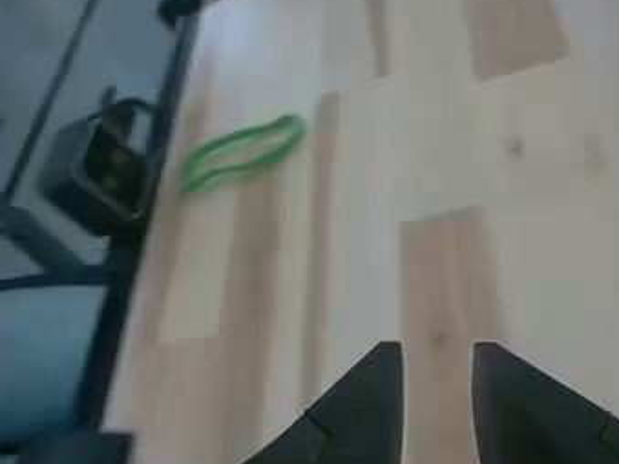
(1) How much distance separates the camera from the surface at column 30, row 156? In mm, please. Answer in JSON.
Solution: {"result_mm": 2274}
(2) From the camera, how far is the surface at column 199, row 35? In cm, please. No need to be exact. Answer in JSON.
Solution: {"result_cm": 44}
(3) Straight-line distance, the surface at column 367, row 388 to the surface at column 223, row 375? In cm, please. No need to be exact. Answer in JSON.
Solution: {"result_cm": 19}
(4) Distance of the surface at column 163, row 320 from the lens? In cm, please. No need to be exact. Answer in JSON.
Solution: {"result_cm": 29}
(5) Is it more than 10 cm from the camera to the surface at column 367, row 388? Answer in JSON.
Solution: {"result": false}
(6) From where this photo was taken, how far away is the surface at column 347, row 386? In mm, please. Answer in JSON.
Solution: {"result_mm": 84}
